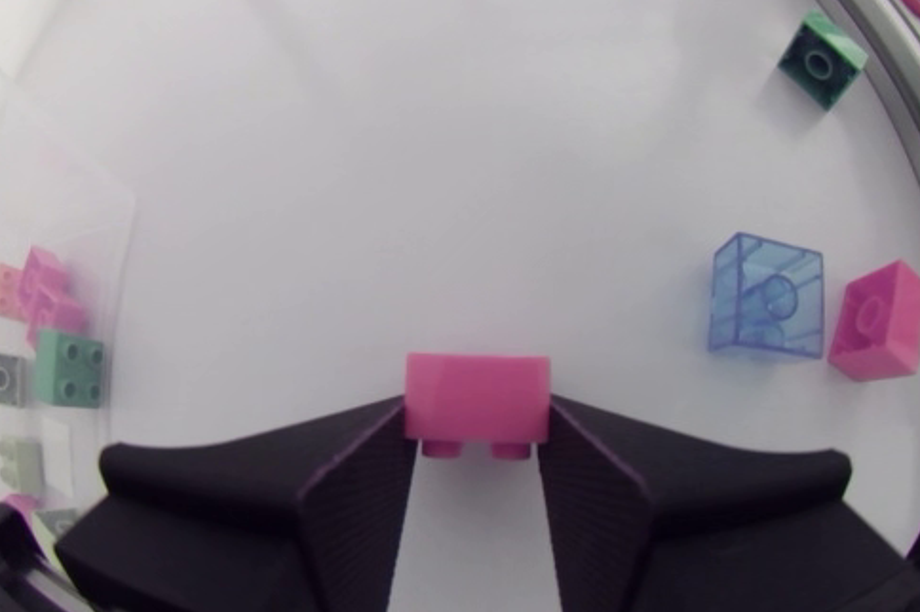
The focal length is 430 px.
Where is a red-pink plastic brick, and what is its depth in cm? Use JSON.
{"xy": [478, 396], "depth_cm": 8.6}
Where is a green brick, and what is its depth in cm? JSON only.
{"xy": [816, 73], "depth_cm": 12.3}
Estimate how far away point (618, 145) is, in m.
0.136
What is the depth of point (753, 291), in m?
0.098
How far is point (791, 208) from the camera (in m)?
0.123
